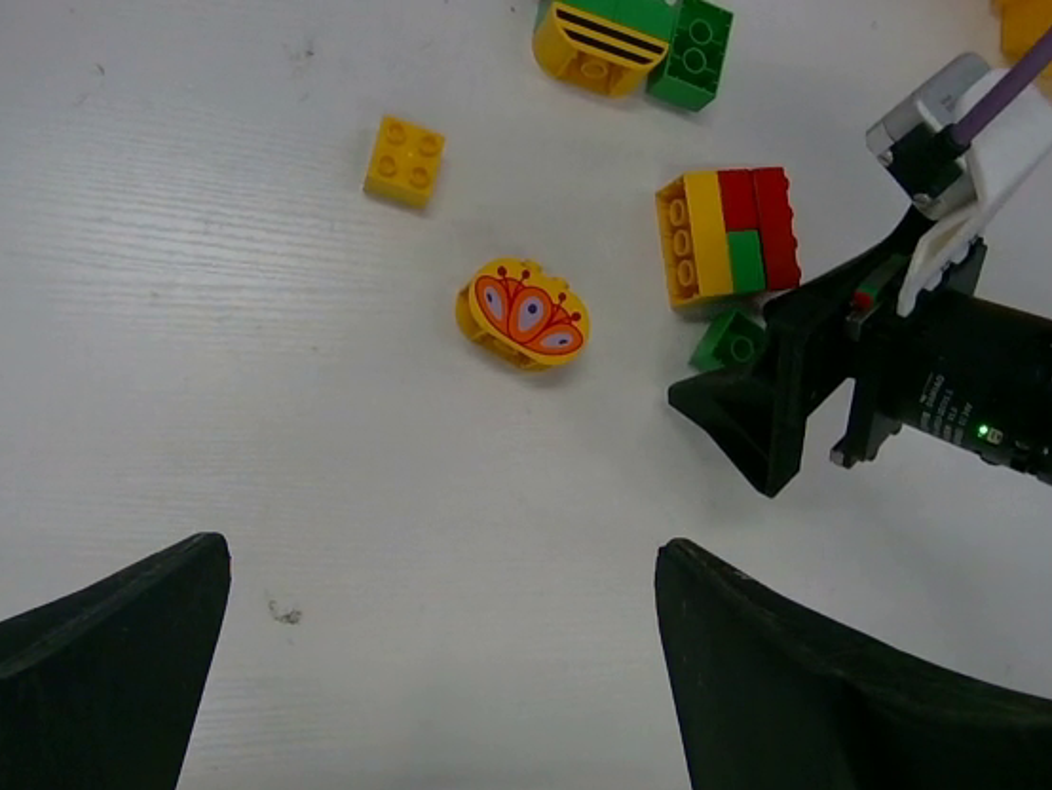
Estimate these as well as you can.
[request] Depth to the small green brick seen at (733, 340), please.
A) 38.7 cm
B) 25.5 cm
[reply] A
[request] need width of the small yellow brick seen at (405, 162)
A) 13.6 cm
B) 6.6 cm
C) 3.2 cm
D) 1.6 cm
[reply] C
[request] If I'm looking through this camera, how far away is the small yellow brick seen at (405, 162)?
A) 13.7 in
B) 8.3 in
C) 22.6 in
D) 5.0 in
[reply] A
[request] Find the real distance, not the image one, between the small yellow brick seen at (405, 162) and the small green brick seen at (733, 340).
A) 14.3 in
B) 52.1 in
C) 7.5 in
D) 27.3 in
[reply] C
